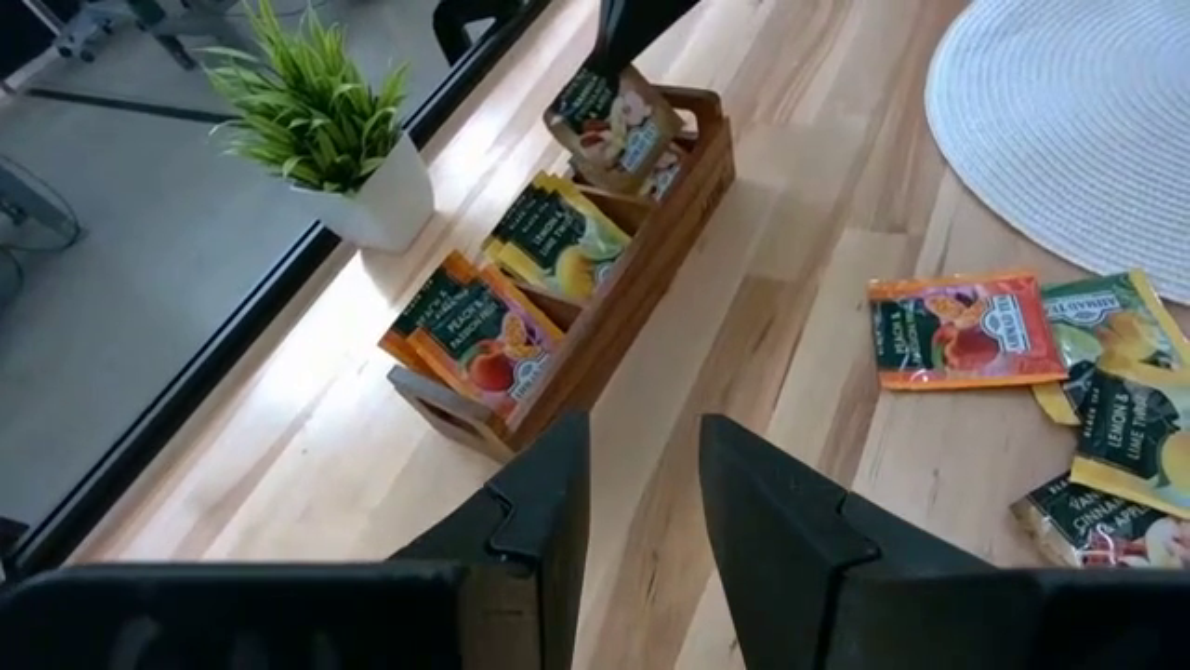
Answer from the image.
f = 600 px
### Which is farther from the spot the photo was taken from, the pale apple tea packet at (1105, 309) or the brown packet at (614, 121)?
the brown packet

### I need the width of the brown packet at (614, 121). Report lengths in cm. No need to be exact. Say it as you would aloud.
seven centimetres

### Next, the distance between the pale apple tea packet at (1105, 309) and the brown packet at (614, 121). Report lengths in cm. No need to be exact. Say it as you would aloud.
twenty-six centimetres

